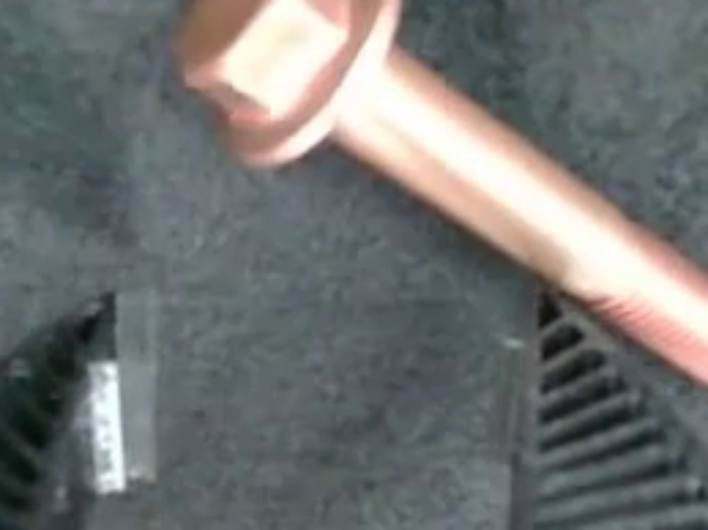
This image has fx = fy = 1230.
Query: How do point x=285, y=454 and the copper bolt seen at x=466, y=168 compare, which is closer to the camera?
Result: Pretty sure it's the copper bolt seen at x=466, y=168.
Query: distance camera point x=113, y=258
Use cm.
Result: 14 cm or so.
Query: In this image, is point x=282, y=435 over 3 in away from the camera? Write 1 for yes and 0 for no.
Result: 1
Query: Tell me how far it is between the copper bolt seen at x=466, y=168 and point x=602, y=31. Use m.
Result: Estimated: 0.02 m.
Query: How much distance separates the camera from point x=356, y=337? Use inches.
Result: Roughly 6 in.
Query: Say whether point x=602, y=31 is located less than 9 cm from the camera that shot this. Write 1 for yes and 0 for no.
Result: 0
